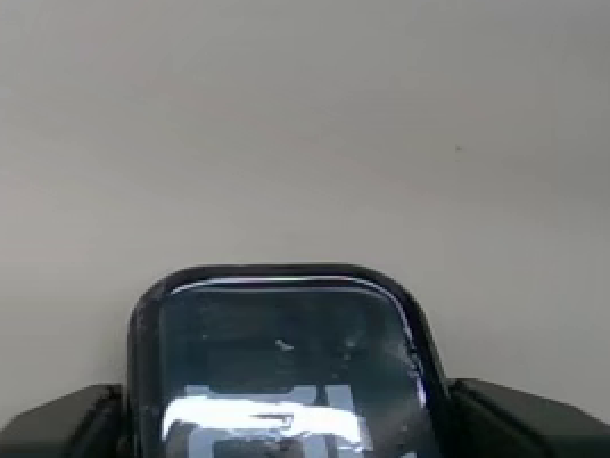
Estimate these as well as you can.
Question: What's the depth to the surface at x=1, y=379 in inches? Round it. Return JSON.
Answer: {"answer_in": 4}

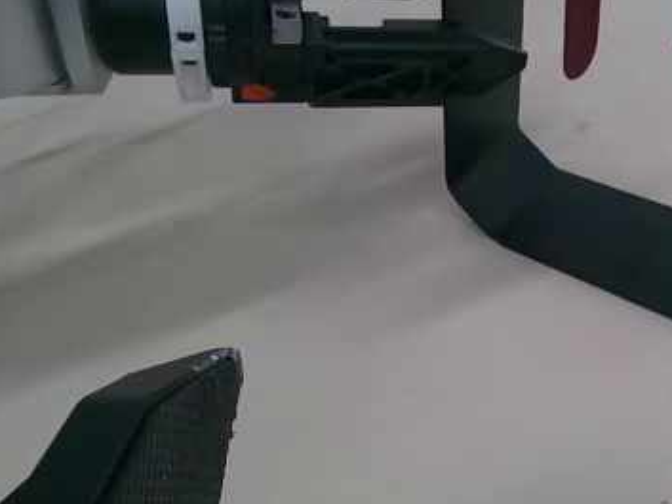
Question: What's the depth to the surface at x=366, y=362 in inches? Round it. Return JSON.
Answer: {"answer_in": 10}

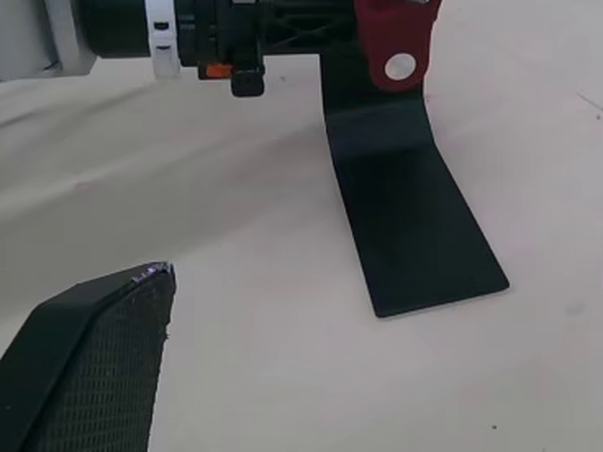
Question: What's the depth to the surface at x=66, y=125 in inches? Round it. Return JSON.
Answer: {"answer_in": 14}

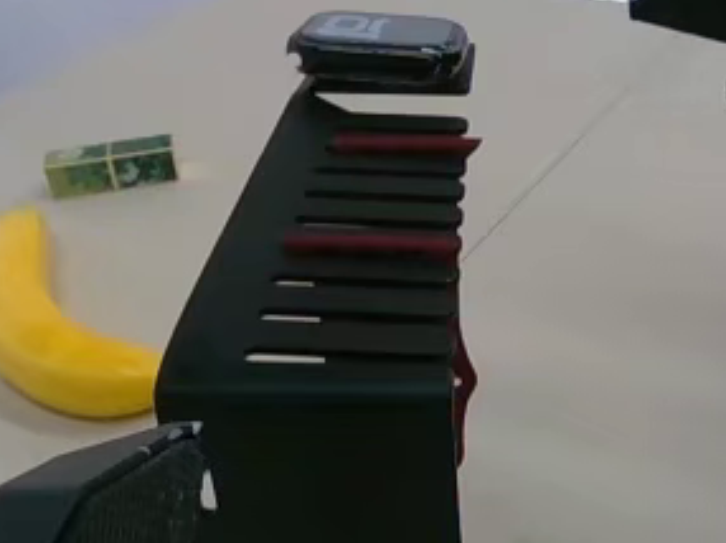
Question: What's the depth to the surface at x=168, y=470 in inches? Round it. Return JSON.
Answer: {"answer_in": 4}

